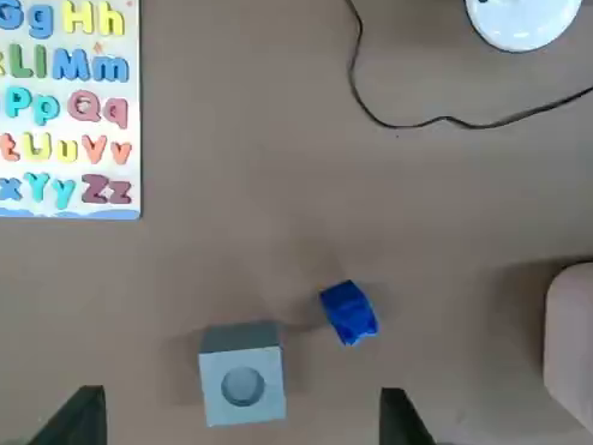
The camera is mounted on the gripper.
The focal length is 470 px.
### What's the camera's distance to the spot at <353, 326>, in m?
The depth is 0.51 m.

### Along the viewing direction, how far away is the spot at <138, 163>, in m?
Estimated at 0.53 m.

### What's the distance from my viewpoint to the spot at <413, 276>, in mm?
600 mm or so.

